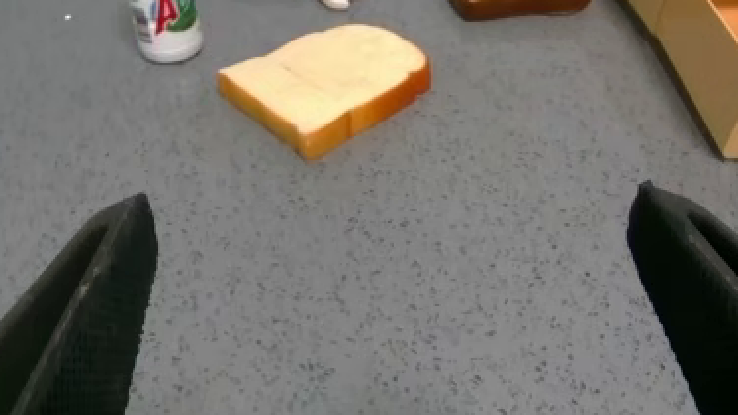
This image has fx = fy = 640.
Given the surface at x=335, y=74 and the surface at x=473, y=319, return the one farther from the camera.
the surface at x=335, y=74
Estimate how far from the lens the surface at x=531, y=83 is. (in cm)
47.2 centimetres
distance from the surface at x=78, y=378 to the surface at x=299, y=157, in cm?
33.4 centimetres
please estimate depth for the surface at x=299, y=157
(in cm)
41.2 centimetres
